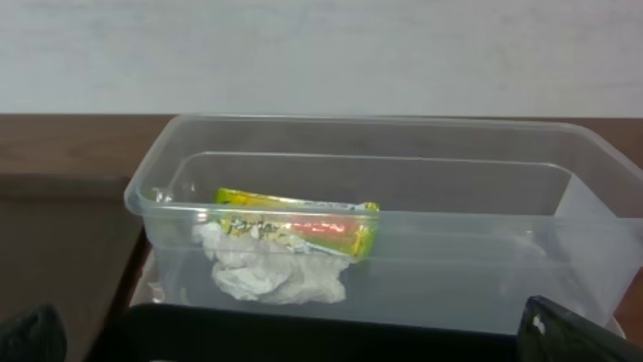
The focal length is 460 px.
1. camera to the spot at pixel (534,158) distance pls
Report lengths in inches.
14.7in
2. camera to the spot at pixel (325,191) distance pls
Report lengths in inches.
15.2in
3. camera to the spot at pixel (356,74) distance pls
Report lengths in inches.
23.4in
4. camera to the spot at pixel (289,334) distance pls
Report lengths in inches.
10.5in
